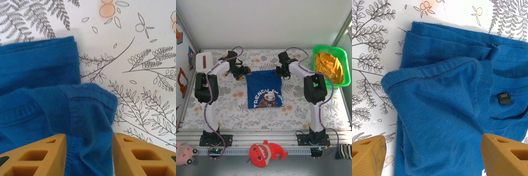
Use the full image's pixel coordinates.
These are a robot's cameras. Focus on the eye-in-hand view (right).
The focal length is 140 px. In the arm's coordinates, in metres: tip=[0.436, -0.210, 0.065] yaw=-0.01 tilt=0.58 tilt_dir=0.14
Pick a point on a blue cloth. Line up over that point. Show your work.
Blue cloth: at (443, 110)
Where the gripper would land: (418, 125)
Offset right in the image ~ 0.024 m
Offset up in the image ~ 0.005 m
Image right, in the arm's axes = (cos(yaw), sin(yaw)) = (cos(-0.01), sin(-0.01)) = (1.000, -0.010)
Image up, in the arm's axes = (-sin(yaw), cos(yaw)) = (0.010, 1.000)
Move = offset right * image right + offset up * image up = 0.024 * (1.000, -0.010) + 0.005 * (0.010, 1.000) = (0.024, 0.005) m
New position = tip + move = (0.436, -0.210) + (0.024, 0.005) = (0.460, -0.205) m
Length of the move = sqrt(0.024**2 + 0.005**2) = 0.025 m
Already lined up (within 0.02 m)? 0.025 >= 0.02, so no
